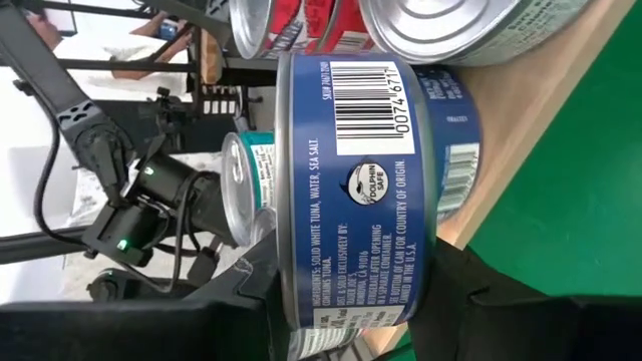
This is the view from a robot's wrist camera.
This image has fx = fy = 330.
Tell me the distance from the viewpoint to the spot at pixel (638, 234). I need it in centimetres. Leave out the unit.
20
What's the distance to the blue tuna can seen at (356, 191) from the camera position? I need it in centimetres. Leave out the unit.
7
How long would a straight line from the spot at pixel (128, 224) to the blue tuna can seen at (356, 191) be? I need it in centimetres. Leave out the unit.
38
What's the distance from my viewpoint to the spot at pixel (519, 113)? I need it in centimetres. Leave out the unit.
12
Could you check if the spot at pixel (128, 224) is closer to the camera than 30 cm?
no
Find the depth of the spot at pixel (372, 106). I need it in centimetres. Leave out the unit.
7
